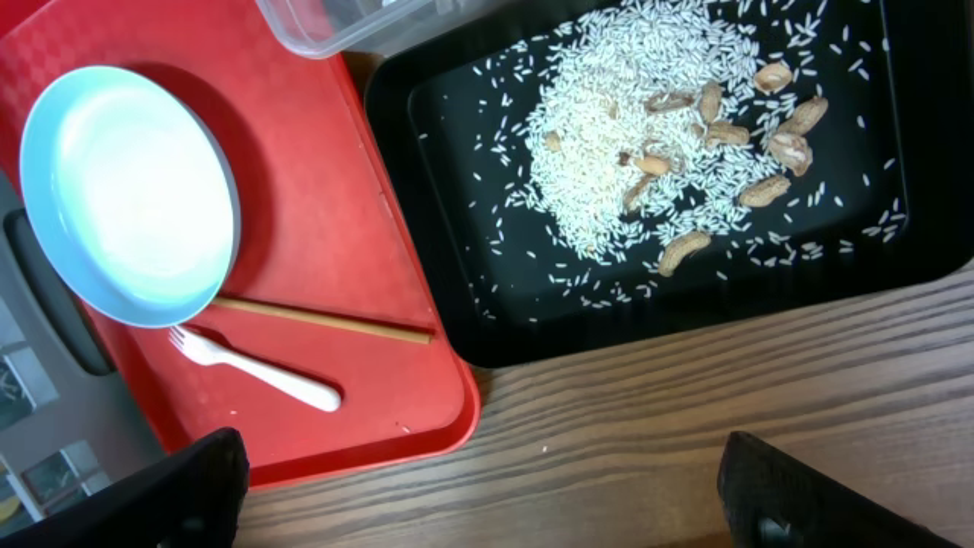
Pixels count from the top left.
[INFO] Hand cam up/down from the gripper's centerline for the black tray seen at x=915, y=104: Up
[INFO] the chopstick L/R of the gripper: Left
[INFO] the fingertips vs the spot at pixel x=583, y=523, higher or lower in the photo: Higher
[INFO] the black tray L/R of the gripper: Right
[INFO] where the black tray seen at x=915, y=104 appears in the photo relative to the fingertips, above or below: Above
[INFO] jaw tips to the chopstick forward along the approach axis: 24.3 centimetres
